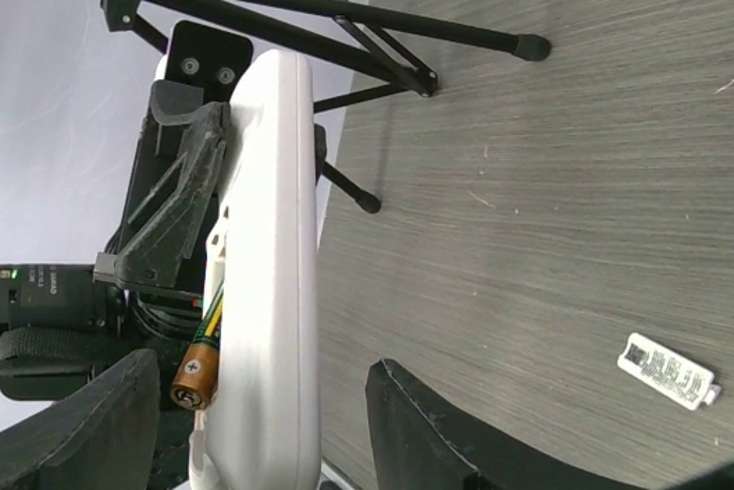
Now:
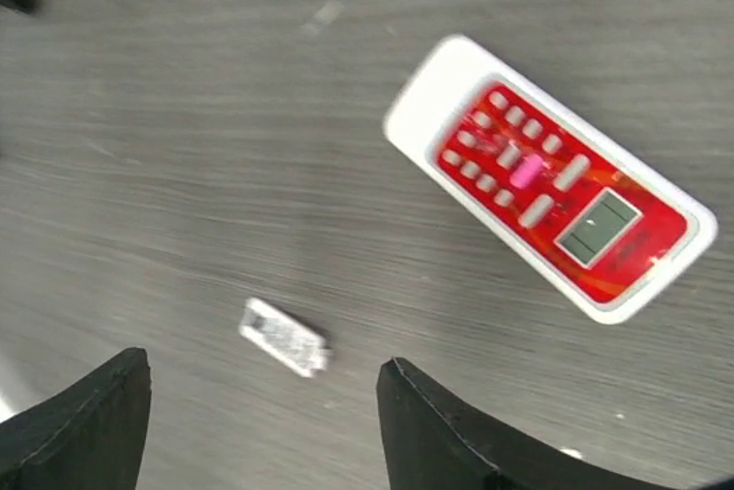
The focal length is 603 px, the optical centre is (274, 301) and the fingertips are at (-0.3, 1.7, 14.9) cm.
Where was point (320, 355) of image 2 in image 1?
[710, 390]
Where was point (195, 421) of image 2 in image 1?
[553, 444]
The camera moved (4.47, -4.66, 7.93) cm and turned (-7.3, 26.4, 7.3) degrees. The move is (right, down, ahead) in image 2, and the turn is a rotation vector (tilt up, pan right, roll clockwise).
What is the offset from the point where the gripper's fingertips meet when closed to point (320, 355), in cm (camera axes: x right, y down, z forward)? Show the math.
Match in image 1: (710, 390)
Lens distortion: small
With the camera's turn undone = (710, 390) rotated by (7.3, -26.4, -7.3) degrees = (375, 273)
Disparity in y = 273 − 355 = -82 px
Pixels from centre = 273 − 301 = -28 px
Depth = (focal length × move down − pixels from centre × move ahead) / disparity = (603 × (-4.66) − (-28) × 7.93) / (-82) = (-2809.98 − (-222.04)) / (-82) = -2587.94 / (-82) = 31.6 cm
Right of the camera = (x − centre x) × depth / focal length = (320 − 274) × 31.6 / 603 = 2.4 cm
Down from the camera = (y − centre y) × depth / focal length = (355 − 301) × 31.6 / 603 = 2.8 cm
From the fingertips = (right, down, depth) − fingertips = (2.4, 2.8, 31.6) − (-0.3, 1.7, 14.9) = (2.7, 1.1, 16.7) cm
Between the fingers? no
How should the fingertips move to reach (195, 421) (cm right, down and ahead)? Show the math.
Match in image 1: (553, 444)
Lens distortion: small
With the camera's turn undone = (553, 444) rotated by (7.3, -26.4, -7.3) degrees = (265, 339)
Disparity in y = 339 − 421 = -82 px
Pixels from centre = 339 − 301 = 38 px
Depth = (focal length × move down − pixels from centre × move ahead) / disparity = (603 × (-4.66) − 38 × 7.93) / (-82) = (-2809.98 − 301.34) / (-82) = -3111.32 / (-82) = 37.9 cm
Right of the camera = (x − centre x) × depth / focal length = (195 − 274) × 37.9 / 603 = -5.0 cm
Down from the camera = (y − centre y) × depth / focal length = (421 − 301) × 37.9 / 603 = 7.5 cm
From the fingertips = (right, down, depth) − fingertips = (-5.0, 7.5, 37.9) − (-0.3, 1.7, 14.9) = (-4.7, 5.8, 23.0) cm
Between the fingers? no
